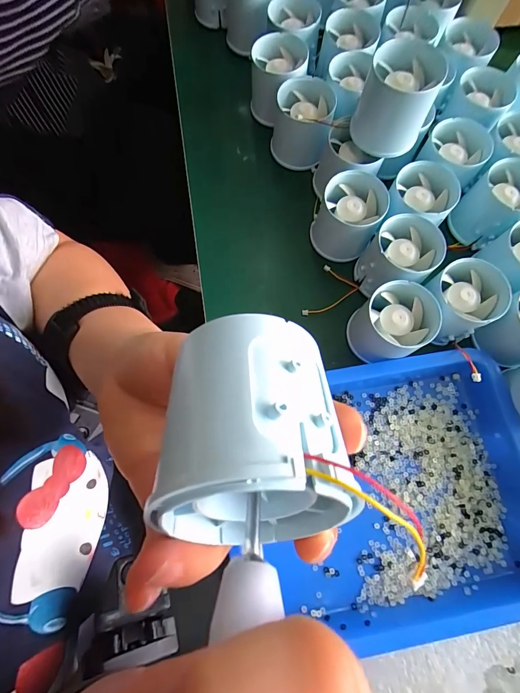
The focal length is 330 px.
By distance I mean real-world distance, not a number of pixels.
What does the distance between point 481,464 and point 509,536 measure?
0.170ft

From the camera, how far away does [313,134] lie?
293mm

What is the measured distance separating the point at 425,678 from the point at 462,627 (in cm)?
3.8

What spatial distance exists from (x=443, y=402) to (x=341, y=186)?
19.5cm

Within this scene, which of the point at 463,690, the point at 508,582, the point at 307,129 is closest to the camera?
the point at 463,690

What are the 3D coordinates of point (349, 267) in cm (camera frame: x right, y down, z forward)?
(8.1, -7.2, 30.4)

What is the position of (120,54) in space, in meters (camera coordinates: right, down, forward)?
(-0.236, -0.493, 0.566)

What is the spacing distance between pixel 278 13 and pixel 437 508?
47.4cm

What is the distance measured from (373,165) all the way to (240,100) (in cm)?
19.1

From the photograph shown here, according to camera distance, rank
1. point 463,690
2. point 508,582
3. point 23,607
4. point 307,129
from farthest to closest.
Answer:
point 307,129 → point 508,582 → point 463,690 → point 23,607

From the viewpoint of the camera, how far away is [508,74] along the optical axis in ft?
1.06

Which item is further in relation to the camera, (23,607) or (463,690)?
(463,690)

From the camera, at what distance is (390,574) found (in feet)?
0.76

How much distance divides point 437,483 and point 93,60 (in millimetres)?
773

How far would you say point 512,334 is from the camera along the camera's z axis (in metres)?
0.26

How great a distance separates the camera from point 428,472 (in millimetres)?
252

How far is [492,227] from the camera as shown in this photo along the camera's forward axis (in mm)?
285

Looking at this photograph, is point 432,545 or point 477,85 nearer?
point 432,545

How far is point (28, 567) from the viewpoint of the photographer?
16.3 centimetres

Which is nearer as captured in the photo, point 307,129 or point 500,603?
point 500,603

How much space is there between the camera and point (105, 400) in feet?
0.55

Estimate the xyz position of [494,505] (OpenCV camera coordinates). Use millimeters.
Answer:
(173, 118, 247)

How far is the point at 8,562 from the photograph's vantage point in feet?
0.52
